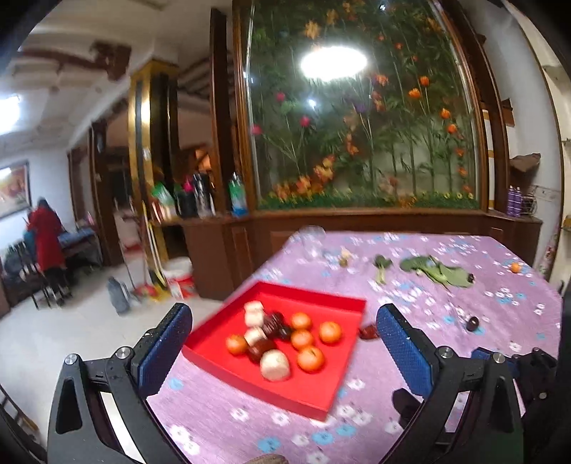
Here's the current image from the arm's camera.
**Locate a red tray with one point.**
(343, 303)

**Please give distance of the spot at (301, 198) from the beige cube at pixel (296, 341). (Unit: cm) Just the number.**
beige cube not found

